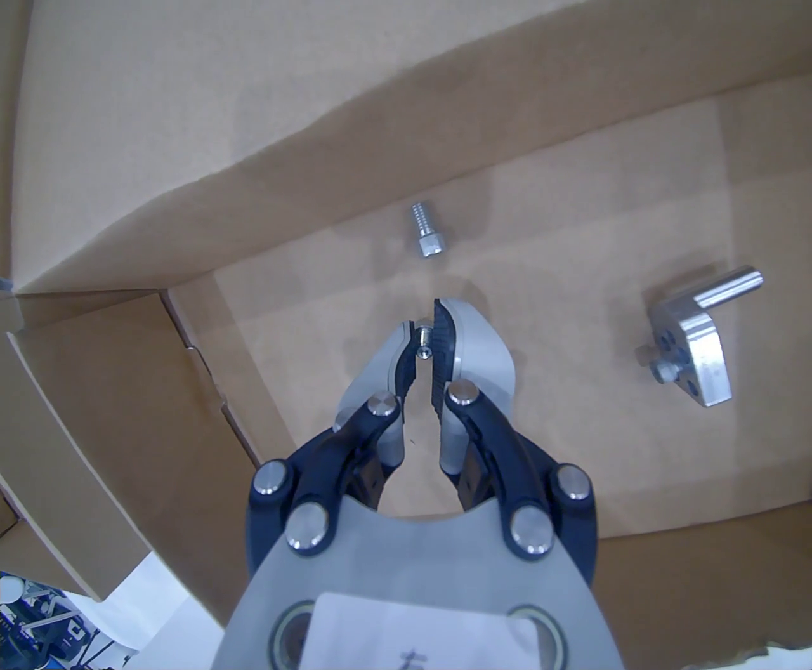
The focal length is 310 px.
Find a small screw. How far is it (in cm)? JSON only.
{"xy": [424, 349], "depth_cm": 12.0}
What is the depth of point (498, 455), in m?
0.072
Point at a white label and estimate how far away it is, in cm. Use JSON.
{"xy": [410, 641], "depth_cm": 4.3}
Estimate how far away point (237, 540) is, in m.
0.155
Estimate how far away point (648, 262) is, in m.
0.117
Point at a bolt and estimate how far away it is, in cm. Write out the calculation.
Position in the image: (427, 232)
Edge pixels: (421, 202), (434, 255)
Size in pixels = √((434 - 421)² + (255 - 202)²) = 55 px
Physical size ≈ 2.2 cm
Depth = focal length · physical size / size in pixels = 310 · 2.2 / 55 = 12.4 cm
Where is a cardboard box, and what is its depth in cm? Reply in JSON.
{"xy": [189, 95], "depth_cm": 6.9}
